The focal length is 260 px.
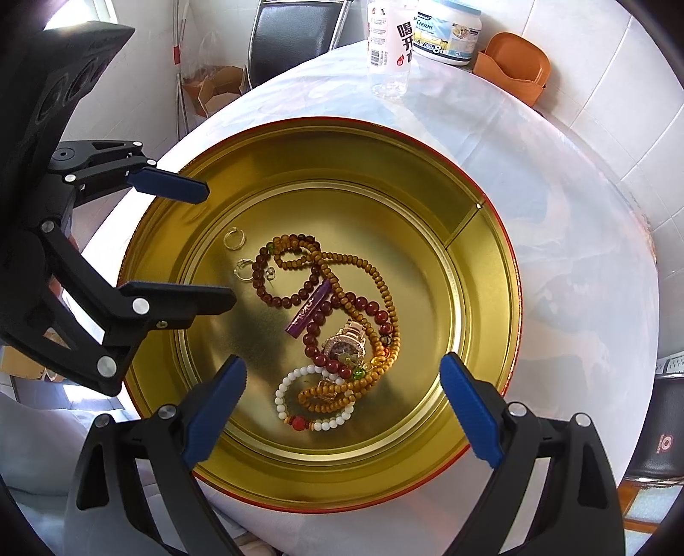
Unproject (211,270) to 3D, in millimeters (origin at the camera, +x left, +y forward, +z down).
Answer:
(123, 219, -13)

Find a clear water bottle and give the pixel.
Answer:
(391, 43)

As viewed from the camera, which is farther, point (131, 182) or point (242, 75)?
point (242, 75)

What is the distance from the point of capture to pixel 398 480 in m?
0.118

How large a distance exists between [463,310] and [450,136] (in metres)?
0.241

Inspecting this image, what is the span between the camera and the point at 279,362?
0.196 meters

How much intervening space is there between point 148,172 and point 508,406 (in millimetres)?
216

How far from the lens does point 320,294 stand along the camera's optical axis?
20.6 cm

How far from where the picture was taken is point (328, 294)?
210mm

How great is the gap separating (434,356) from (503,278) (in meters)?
0.086

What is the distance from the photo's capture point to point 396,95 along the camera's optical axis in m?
0.322

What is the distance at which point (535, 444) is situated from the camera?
0.053 m

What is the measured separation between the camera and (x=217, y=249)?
0.739 ft

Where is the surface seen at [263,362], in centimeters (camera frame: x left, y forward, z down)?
(6.5, 19.6, 6.2)

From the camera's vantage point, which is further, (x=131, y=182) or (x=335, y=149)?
(x=335, y=149)

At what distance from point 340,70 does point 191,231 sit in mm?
380

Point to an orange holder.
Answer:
[513,64]

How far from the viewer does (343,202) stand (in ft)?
0.808

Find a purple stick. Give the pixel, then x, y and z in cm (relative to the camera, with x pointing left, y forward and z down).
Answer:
(308, 314), at (2.8, 20.1, 2.3)

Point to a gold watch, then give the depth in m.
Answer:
(346,344), 0.183 m

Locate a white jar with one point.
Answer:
[449, 30]

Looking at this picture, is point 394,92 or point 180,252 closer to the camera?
point 180,252

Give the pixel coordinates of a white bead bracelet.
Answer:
[290, 410]
